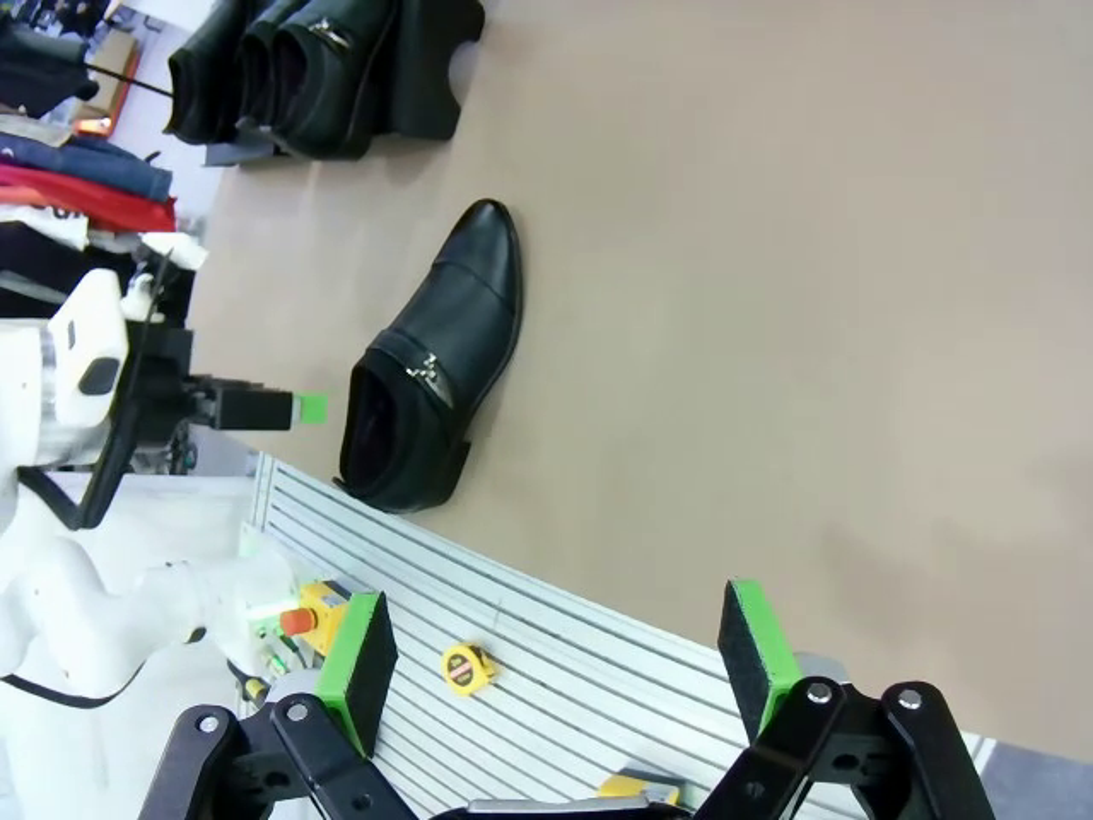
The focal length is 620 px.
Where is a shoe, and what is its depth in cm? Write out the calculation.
Position in the image: (422, 380)
Edges: (372, 504), (501, 204)
Span in pixels = √((501 - 372)² + (504 - 204)²) = 327 px
Actual span ≈ 26.6 cm
Depth = focal length × actual span / span in pixels = 620 × 26.6 / 327 = 50.4 cm
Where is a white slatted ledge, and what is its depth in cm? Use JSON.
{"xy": [598, 692], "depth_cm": 60.1}
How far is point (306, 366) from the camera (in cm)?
66.6
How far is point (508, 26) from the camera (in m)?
0.54
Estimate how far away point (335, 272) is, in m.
0.65
